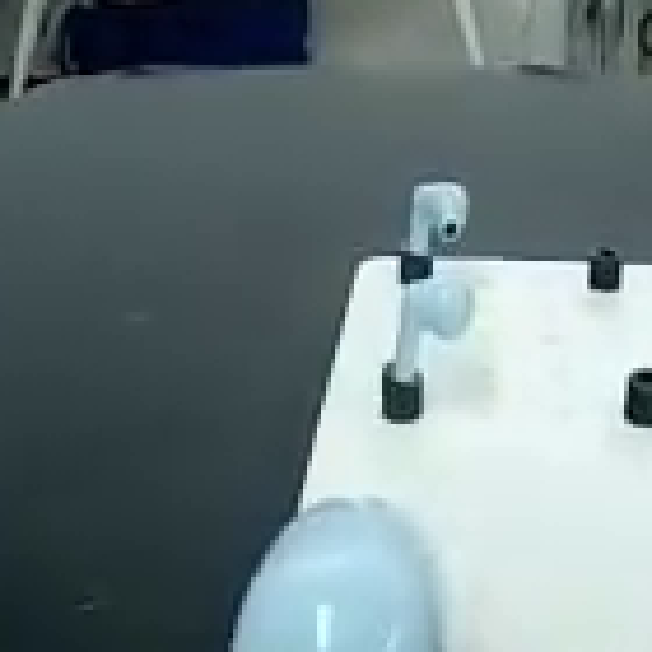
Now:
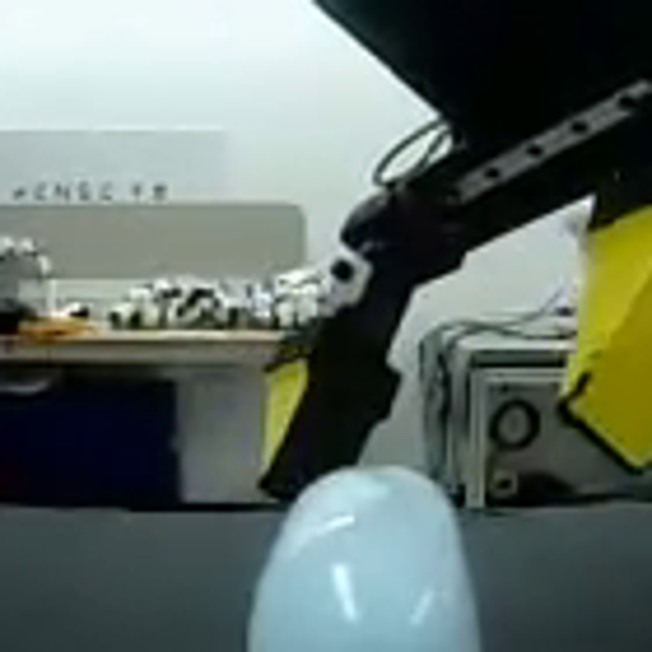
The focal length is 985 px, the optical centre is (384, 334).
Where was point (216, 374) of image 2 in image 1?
out of view
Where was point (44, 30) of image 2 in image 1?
out of view
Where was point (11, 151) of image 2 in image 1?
out of view
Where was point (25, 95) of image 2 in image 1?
out of view
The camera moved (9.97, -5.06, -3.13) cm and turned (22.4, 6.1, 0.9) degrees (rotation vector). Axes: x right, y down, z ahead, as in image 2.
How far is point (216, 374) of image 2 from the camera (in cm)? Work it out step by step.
Match in image 1: out of view, so can't triangulate
Depth ≈ 309.7 cm
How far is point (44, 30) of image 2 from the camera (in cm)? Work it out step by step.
Match in image 1: out of view, so can't triangulate
Depth ≈ 307.7 cm
